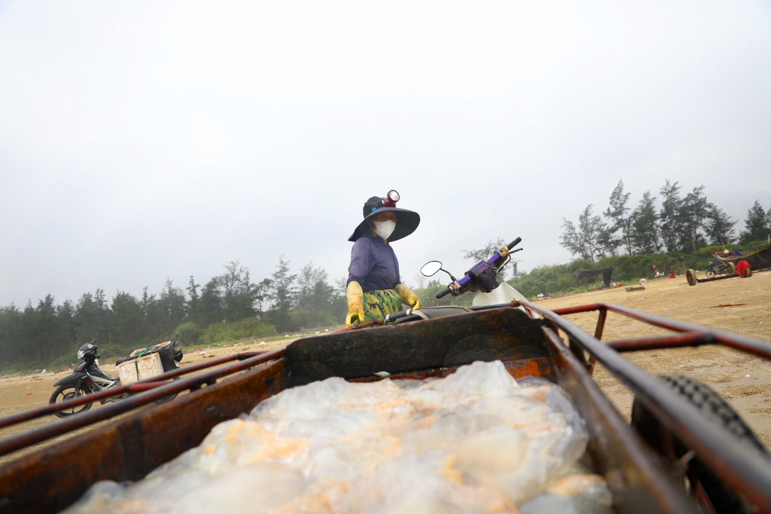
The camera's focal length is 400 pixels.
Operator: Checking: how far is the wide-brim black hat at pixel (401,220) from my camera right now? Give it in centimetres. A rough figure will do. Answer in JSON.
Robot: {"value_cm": 307}
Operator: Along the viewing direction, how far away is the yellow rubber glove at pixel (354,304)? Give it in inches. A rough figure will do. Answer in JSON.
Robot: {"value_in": 97}
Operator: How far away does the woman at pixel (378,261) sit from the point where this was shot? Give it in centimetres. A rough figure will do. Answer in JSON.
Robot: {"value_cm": 271}
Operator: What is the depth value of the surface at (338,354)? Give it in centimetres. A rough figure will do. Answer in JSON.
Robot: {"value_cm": 170}
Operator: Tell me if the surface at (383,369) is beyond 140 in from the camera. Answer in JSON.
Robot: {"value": false}
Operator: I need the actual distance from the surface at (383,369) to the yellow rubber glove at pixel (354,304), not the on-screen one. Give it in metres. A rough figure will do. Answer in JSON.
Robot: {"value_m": 0.81}
